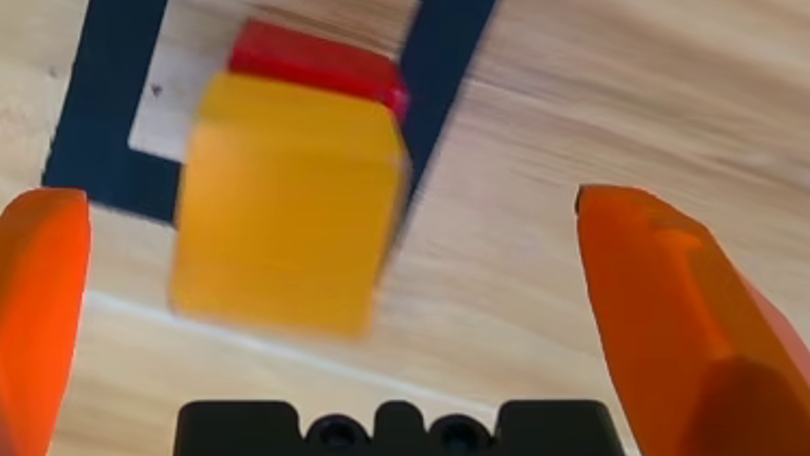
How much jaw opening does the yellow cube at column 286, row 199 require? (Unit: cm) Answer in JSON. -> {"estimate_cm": 3.9}
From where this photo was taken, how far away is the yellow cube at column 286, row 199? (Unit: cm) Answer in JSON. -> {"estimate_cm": 15.4}
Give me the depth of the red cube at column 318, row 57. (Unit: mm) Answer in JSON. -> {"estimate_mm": 205}
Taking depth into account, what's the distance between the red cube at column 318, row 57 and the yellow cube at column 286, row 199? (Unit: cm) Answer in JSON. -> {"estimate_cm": 6.1}
